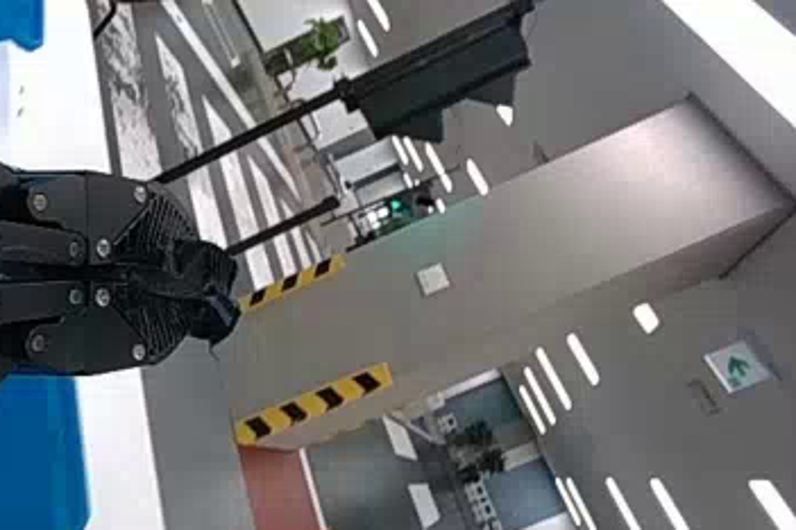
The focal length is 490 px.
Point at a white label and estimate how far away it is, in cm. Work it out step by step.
Pixel: (738, 368)
Edge pixels: (717, 375), (759, 358)
Size in pixels = sqrt((759 - 717)^2 + (375 - 358)^2) = 45 px
Physical size ≈ 24.5 cm
Distance from the camera = focal length * physical size / size in pixels = 490 * 24.5 / 45 = 266.8 cm
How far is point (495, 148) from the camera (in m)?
5.90
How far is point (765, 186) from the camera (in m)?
2.13
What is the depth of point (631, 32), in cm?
265.2
